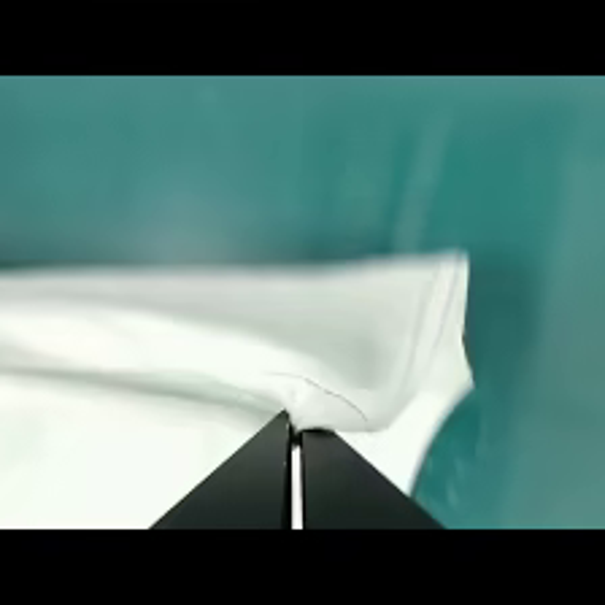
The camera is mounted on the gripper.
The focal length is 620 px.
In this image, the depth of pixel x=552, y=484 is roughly 294 millimetres.
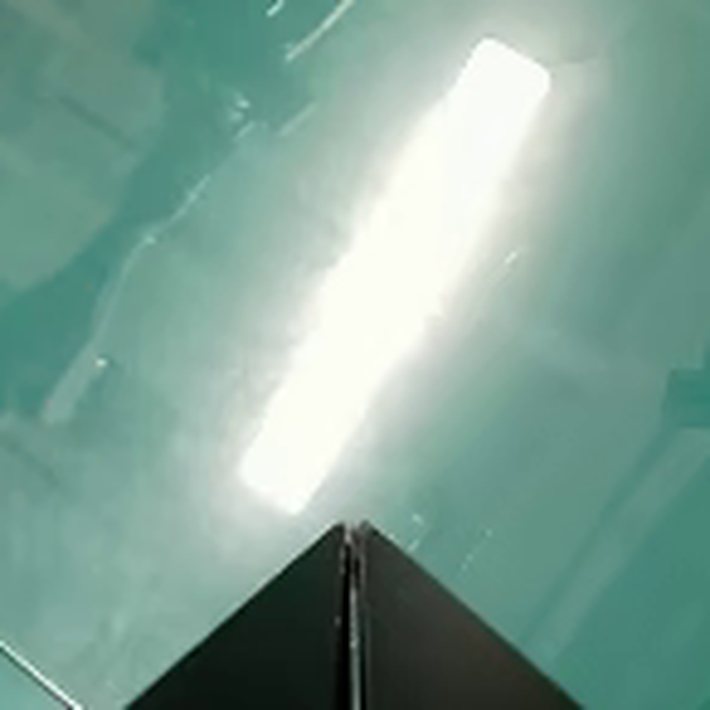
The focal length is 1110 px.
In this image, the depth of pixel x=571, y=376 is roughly 482 millimetres.
